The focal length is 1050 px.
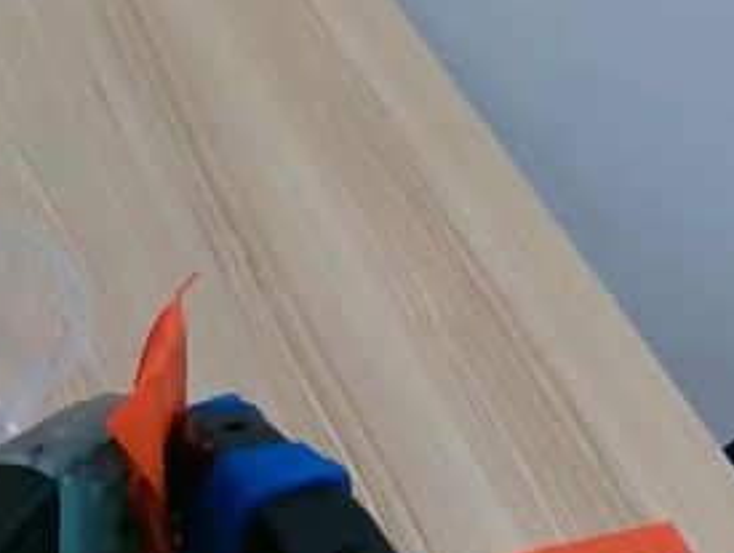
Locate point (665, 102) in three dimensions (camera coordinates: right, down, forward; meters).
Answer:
(0.261, -0.150, 0.974)

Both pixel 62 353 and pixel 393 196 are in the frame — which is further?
pixel 393 196

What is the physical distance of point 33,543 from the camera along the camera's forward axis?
0.091m

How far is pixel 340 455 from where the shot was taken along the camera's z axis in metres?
0.476

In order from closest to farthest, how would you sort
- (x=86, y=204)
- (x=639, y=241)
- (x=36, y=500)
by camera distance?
(x=36, y=500) → (x=86, y=204) → (x=639, y=241)

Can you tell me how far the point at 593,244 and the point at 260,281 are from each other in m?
0.602

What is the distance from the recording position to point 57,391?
444 mm

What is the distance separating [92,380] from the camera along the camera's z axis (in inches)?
18.01

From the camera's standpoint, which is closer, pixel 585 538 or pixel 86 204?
pixel 585 538

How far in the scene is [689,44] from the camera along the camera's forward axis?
94.0 cm

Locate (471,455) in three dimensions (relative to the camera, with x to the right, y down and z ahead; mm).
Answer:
(50, 86, 503)

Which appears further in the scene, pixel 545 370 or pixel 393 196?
pixel 393 196

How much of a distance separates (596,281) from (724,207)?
0.437 m

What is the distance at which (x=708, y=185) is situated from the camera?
101.0cm

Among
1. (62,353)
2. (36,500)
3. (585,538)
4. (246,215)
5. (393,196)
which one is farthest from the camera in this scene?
(393,196)

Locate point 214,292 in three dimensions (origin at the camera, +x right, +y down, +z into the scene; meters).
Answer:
(-0.076, 0.008, 0.522)

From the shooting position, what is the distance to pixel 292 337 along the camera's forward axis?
518 mm

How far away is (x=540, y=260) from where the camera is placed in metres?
0.633

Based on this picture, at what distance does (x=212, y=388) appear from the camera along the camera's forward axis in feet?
1.563

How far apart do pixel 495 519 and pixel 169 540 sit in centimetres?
38.0

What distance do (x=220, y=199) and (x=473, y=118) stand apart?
217mm

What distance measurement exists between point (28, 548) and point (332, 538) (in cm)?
2.7

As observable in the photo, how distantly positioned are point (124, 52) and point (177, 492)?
1.838ft
